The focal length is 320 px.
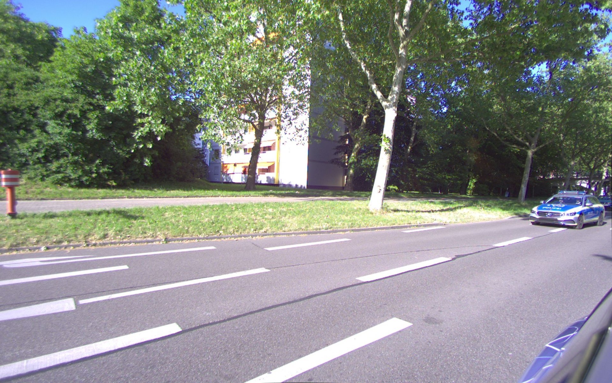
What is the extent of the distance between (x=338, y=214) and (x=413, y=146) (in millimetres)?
24796

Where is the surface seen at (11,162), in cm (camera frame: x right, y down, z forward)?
(-1299, -110, 1417)

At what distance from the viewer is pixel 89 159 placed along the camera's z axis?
15.5 meters

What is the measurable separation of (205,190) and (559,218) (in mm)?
17696

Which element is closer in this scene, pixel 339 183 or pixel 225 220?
pixel 225 220

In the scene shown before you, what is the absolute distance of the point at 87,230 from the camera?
7818mm

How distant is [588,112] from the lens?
92.7 feet

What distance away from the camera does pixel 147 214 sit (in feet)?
32.4

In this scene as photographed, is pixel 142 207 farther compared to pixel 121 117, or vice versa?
pixel 121 117

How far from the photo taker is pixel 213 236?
875 centimetres

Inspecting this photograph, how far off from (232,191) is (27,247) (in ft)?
40.7

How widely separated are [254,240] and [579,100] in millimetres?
27181

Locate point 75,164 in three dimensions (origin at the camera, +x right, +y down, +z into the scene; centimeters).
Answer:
(-1054, -102, 1472)

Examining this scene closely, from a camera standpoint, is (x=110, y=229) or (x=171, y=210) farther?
(x=171, y=210)

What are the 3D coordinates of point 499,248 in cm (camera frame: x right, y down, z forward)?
(522, 154, 837)

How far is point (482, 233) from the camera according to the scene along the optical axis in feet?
36.5

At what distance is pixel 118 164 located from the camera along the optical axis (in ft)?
53.2

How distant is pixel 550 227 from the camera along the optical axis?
44.6 ft

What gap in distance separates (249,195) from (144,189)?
5.44 meters

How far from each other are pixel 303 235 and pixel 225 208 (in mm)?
3598

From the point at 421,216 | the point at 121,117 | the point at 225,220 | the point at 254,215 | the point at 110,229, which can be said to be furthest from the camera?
the point at 121,117

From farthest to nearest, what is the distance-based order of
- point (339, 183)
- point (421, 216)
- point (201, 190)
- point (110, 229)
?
point (339, 183), point (201, 190), point (421, 216), point (110, 229)

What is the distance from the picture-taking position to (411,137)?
107ft
